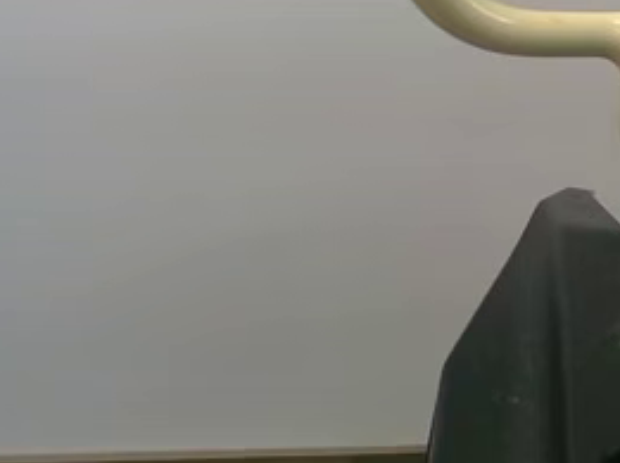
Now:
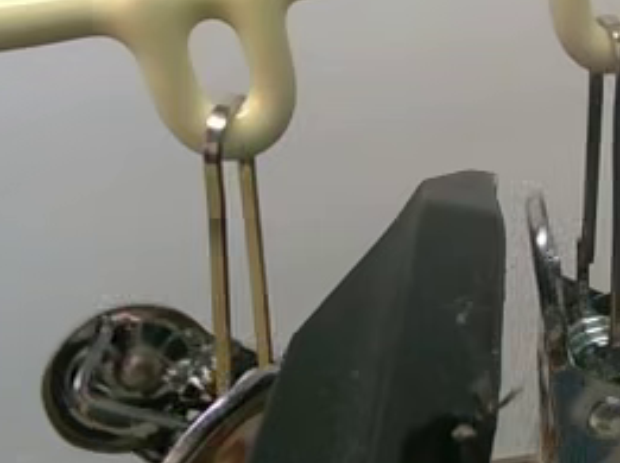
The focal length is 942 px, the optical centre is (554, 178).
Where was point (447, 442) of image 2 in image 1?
on the gripper
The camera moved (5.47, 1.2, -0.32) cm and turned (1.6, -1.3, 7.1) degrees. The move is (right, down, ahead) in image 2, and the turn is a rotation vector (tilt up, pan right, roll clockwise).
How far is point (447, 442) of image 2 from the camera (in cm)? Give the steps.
Match in image 1: it moves with the camera, so can't triangulate
Depth ≈ 6.5 cm
